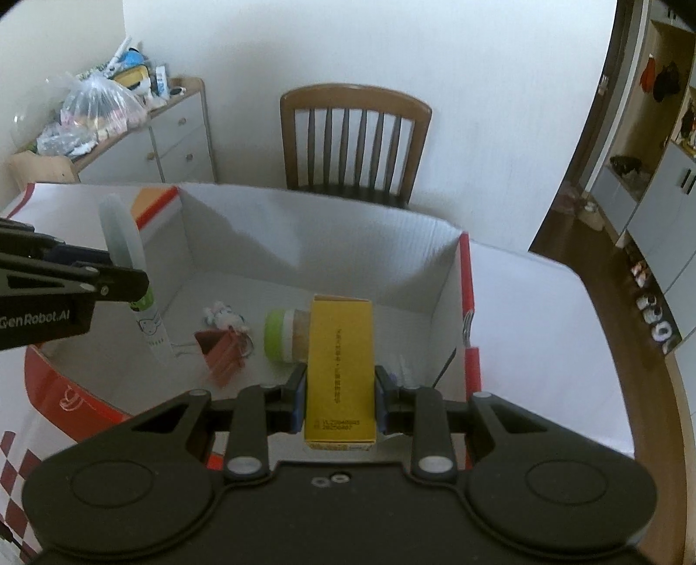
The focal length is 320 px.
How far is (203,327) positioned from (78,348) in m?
0.129

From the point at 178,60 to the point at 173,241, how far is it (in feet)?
3.302

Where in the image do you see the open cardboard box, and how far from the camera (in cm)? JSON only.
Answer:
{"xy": [305, 244], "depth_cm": 30.2}

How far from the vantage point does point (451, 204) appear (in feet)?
3.606

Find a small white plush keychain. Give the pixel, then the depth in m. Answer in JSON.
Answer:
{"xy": [222, 316], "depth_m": 0.287}

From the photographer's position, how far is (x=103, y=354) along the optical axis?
0.220 m

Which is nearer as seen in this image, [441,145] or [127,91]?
[127,91]

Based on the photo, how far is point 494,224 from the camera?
3.672ft

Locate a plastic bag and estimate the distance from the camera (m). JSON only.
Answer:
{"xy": [100, 109], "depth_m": 0.545}

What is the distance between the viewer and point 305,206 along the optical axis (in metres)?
0.276

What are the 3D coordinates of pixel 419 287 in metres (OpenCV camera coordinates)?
(0.076, -0.009, 0.306)

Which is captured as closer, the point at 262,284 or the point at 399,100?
the point at 262,284

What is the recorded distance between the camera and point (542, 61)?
2.035 ft

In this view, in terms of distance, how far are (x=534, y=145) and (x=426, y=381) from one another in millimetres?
980

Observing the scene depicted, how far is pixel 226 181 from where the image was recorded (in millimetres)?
1183

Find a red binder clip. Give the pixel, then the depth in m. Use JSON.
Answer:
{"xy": [222, 352], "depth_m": 0.239}

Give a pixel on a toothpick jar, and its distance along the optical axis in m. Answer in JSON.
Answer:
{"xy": [287, 335], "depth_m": 0.247}

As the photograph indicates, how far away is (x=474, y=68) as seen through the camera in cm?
71.3

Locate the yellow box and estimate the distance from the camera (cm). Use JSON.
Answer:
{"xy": [340, 374], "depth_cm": 12.8}

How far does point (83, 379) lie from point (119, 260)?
0.415 ft

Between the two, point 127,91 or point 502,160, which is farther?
point 502,160

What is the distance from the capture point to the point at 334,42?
0.736 m

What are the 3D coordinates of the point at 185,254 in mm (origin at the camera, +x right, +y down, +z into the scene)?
(-170, -46, 326)
